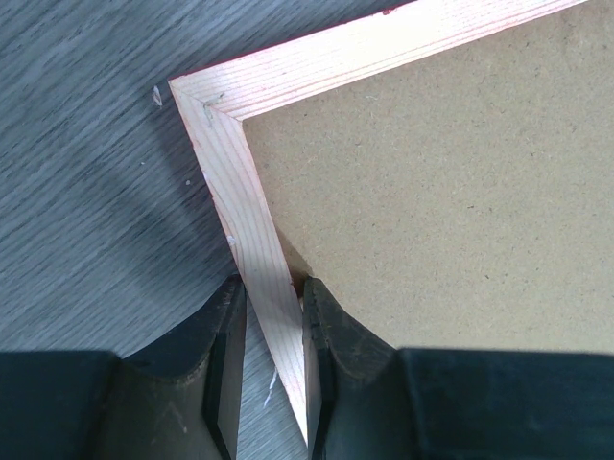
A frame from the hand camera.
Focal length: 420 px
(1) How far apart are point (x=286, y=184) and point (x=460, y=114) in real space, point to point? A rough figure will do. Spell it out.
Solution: six centimetres
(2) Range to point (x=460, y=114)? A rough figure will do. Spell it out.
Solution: fourteen centimetres
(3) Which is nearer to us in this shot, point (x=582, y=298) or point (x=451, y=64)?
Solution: point (x=451, y=64)
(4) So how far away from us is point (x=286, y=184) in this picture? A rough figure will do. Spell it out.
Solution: fourteen centimetres
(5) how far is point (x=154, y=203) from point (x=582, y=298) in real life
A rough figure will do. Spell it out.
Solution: twenty centimetres
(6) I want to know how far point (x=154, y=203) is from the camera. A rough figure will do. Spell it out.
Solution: thirteen centimetres
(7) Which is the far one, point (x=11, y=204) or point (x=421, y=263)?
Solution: point (x=421, y=263)
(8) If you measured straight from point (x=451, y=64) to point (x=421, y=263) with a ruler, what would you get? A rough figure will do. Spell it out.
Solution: seven centimetres
